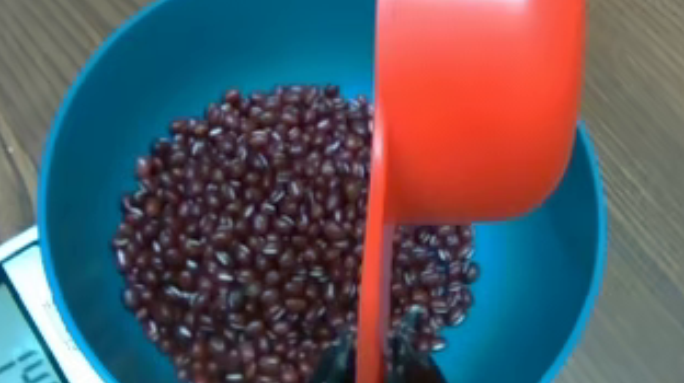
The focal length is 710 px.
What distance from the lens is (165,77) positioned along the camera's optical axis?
25.5cm

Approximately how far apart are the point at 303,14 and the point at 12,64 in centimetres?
15.2

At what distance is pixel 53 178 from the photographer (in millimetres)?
207

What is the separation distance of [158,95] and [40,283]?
0.275ft

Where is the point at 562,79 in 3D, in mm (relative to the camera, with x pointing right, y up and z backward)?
(31, 16, -97)

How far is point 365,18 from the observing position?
265 millimetres

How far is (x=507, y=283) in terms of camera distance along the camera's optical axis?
259mm

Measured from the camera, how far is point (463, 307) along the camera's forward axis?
0.862ft

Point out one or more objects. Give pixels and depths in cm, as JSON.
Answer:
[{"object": "bowl", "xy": [77, 198], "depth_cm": 22.2}, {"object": "scoop", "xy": [479, 22], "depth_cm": 9.4}]

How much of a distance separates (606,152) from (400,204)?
0.277 m

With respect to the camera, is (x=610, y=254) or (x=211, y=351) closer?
(x=211, y=351)

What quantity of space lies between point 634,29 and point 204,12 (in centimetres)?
26.1

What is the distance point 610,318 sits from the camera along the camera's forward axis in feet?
1.040

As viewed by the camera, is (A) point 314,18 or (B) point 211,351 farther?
(A) point 314,18

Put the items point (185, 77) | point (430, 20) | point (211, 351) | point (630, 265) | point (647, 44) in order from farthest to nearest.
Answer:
point (647, 44) > point (630, 265) > point (185, 77) > point (211, 351) > point (430, 20)

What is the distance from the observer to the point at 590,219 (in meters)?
0.221

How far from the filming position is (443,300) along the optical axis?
0.262 meters

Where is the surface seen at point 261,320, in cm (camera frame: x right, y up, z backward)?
(-2.6, -4.2, -24.4)
